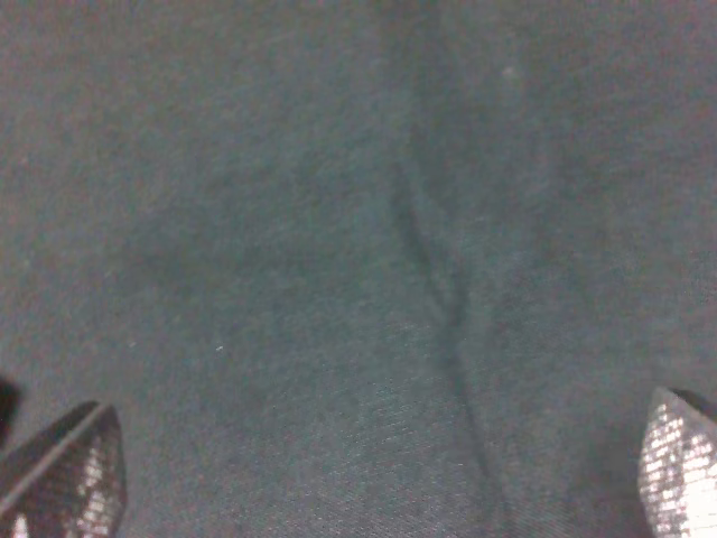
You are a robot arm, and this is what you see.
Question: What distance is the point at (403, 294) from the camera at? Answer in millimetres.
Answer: 373mm

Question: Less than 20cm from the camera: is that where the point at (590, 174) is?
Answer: No

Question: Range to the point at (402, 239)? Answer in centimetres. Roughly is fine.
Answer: 38cm

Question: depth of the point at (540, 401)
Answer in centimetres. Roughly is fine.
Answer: 36cm

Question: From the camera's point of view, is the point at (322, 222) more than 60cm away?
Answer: No

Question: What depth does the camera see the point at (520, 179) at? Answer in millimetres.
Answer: 381mm

